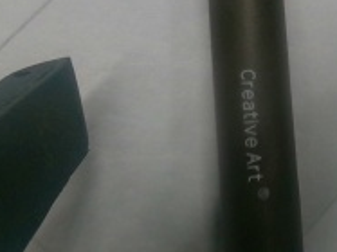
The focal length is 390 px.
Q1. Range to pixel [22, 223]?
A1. 7.1 cm.

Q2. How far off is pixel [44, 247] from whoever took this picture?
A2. 11.2 cm.

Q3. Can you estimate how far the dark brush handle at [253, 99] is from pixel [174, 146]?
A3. 2.9 cm.

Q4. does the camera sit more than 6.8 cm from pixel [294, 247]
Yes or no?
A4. Yes.

